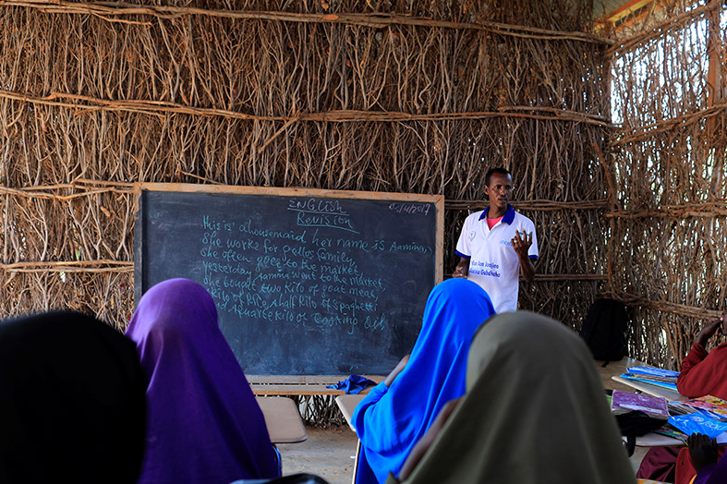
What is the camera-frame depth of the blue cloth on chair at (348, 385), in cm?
367.9
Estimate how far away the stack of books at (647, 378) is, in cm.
368.4
